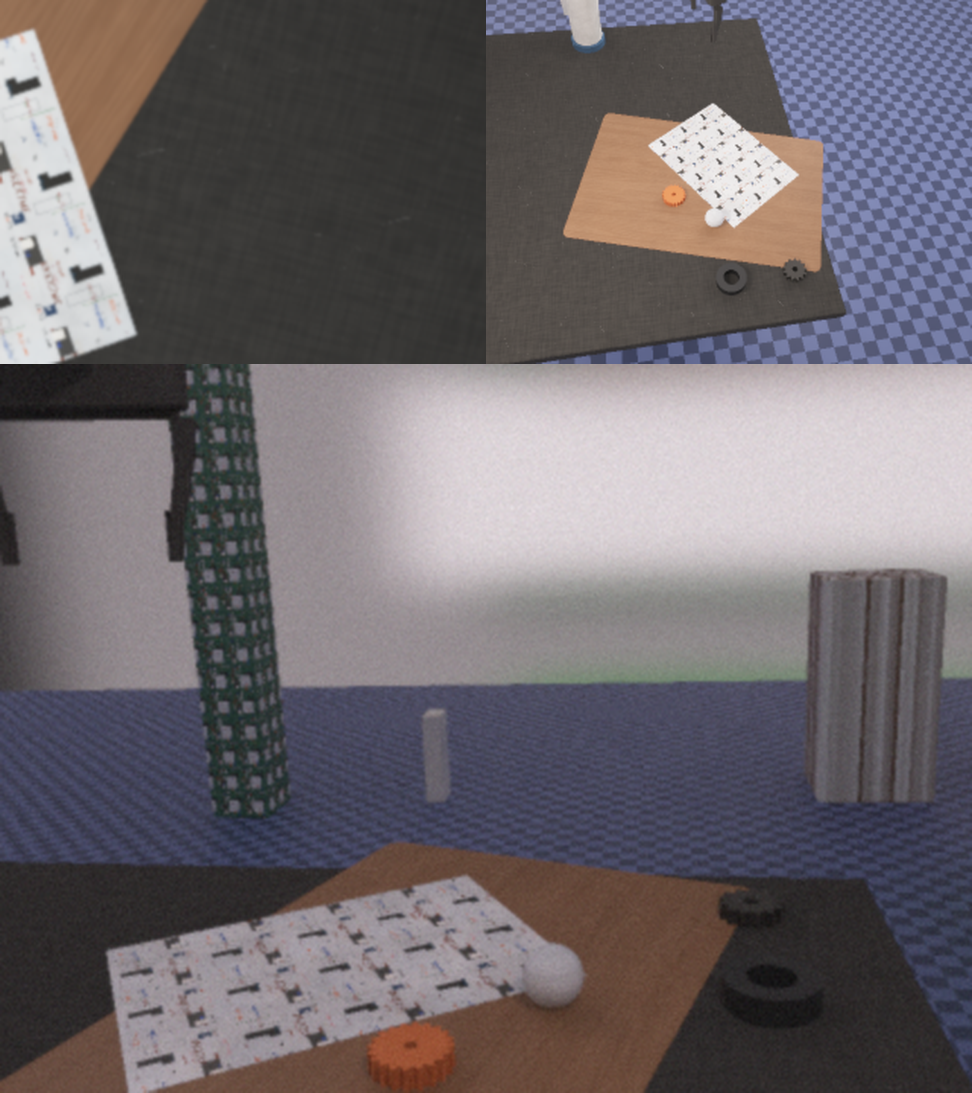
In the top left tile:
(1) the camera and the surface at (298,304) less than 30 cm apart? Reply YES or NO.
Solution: NO
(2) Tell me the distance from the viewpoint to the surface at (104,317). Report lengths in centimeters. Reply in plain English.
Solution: Depth: 40.1 cm.
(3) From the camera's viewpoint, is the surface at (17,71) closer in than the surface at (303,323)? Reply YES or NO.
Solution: YES
